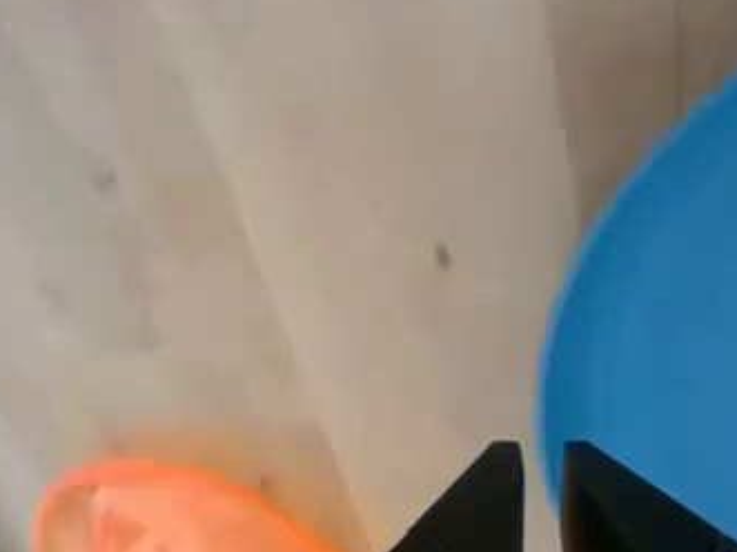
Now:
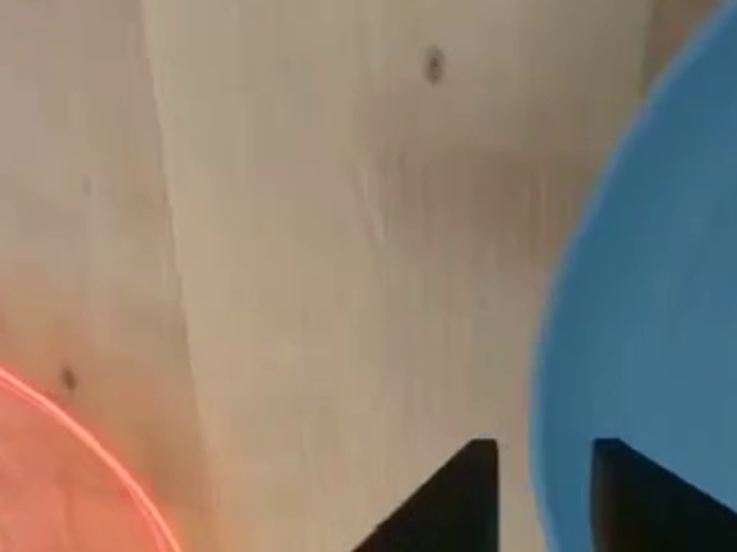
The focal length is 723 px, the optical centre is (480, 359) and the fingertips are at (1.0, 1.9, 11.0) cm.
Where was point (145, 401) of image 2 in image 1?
[314, 491]
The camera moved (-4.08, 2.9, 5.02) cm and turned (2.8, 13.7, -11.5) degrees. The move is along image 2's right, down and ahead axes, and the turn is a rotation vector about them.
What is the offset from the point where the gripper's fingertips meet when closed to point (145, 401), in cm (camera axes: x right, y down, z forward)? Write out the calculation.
Same point in image 1: (314, 491)
Lens distortion: small
With the camera's turn undone = (314, 491) rotated by (-2.8, -13.7, 11.5) degrees = (86, 484)
Shift in y = 484 - 401 = 83 px
Pixels from centre = 484 - 359 = 125 px
Depth = (focal length · move down - pixels from centre · move ahead) / shift = (723 · 2.9 - 125 · 5.02) / 83 = (2096.7 - 627.5) / 83 = 1469.2 / 83 = 17.7 cm
Right of the camera = (x - centre x) · depth / focal length = (145 - 480) · 17.7 / 723 = -8.2 cm
Down from the camera = (y - centre y) · depth / focal length = (401 - 359) · 17.7 / 723 = 1.0 cm
From the fingertips = (right, down, depth) - fingertips = (-8.2, 1.0, 17.7) - (1.0, 1.9, 11.0) = (-9.2, -0.9, 6.7) cm
Would the fingertips close on that exact spot? no
